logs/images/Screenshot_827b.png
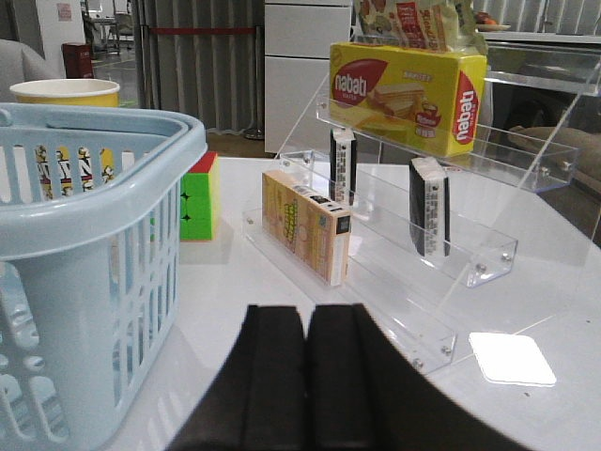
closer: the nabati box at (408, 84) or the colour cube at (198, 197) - the nabati box
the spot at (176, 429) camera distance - 32 centimeters
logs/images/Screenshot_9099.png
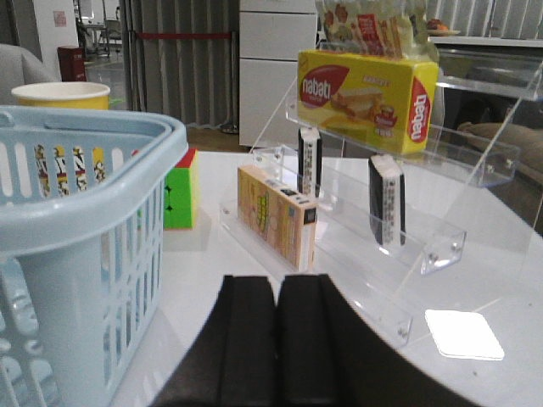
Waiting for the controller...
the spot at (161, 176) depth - 30 centimeters
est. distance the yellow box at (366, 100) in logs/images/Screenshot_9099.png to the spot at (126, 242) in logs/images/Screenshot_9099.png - 30 centimeters
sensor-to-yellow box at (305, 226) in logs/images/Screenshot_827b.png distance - 50 centimeters
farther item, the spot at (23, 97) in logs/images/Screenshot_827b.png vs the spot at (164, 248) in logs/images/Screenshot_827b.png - the spot at (23, 97) in logs/images/Screenshot_827b.png
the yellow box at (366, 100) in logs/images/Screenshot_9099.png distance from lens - 46 centimeters
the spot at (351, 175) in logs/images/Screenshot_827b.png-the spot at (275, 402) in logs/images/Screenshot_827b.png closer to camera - the spot at (275, 402) in logs/images/Screenshot_827b.png
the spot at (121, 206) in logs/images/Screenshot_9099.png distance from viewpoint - 23 centimeters
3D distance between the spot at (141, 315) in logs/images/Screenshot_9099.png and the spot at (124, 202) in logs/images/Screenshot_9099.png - 16 centimeters
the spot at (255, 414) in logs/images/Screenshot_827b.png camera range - 7 centimeters
